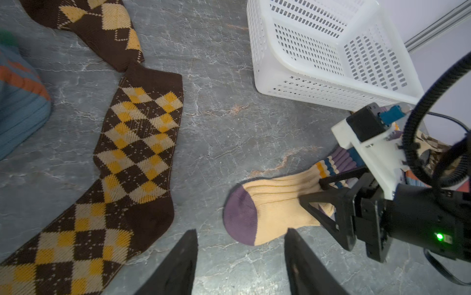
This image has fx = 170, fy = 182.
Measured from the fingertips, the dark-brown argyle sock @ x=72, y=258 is 6 inches away.
